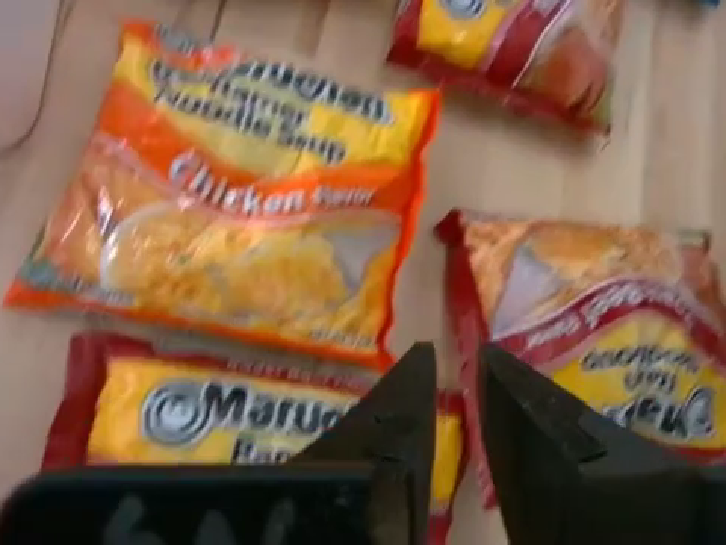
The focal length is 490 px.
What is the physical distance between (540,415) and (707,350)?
0.178 meters

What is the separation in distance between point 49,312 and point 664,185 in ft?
0.946

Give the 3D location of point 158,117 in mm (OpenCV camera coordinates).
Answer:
(-67, -51, 169)

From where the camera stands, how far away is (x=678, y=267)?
0.685ft

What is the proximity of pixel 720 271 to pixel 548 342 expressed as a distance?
137 mm

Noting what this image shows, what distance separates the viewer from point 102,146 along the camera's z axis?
0.550 feet

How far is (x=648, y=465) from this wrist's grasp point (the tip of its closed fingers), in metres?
0.056

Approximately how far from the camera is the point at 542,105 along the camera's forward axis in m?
0.225

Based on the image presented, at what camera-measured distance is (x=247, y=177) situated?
0.172m

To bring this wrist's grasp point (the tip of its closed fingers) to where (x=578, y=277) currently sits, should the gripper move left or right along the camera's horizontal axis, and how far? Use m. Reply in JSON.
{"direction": "right", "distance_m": 0.067}

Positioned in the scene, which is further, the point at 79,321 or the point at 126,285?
the point at 79,321

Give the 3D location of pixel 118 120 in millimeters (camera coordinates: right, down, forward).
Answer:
(-79, -50, 168)

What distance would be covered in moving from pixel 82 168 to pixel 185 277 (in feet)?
0.155

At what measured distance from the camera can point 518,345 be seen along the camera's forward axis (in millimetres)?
184

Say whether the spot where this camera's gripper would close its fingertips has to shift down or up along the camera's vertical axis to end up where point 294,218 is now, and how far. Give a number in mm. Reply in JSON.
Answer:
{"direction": "up", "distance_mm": 39}

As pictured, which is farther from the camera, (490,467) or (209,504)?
(490,467)

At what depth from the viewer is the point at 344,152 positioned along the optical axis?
0.181 metres

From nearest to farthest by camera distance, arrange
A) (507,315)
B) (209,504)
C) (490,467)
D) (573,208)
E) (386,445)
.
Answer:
(209,504) → (386,445) → (490,467) → (507,315) → (573,208)

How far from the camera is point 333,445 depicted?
63mm

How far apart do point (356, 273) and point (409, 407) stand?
11.1cm

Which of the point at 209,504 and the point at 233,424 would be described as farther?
the point at 233,424

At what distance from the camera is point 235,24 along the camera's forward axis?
224 millimetres

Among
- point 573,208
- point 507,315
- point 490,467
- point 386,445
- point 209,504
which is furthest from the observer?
point 573,208

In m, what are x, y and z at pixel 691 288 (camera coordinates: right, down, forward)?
(0.148, 0.007, 0.205)

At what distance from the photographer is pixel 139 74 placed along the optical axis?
6.88 inches

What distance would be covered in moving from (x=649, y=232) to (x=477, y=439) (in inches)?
5.10

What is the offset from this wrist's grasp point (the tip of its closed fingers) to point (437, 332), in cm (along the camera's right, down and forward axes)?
(1.2, 0.6, 10.4)
